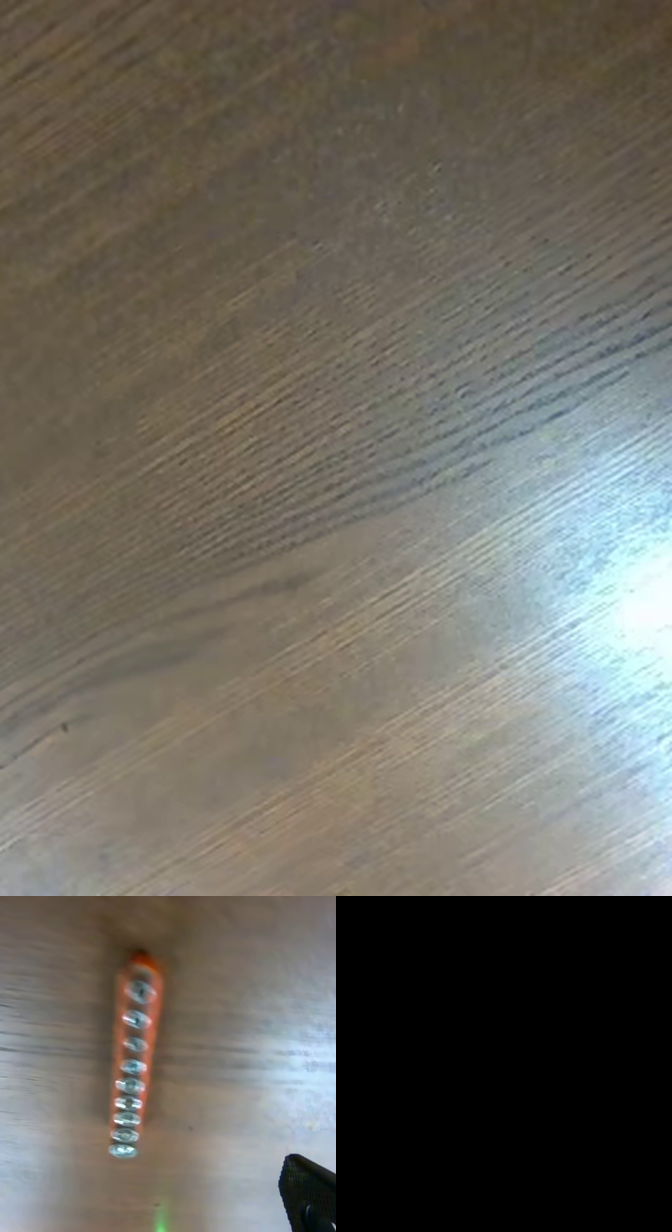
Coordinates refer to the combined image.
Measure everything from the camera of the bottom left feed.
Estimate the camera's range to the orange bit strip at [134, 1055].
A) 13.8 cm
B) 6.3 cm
A
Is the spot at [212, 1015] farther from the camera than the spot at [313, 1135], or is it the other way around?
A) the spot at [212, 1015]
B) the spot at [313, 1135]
B
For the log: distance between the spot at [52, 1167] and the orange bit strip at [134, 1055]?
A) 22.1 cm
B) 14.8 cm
B
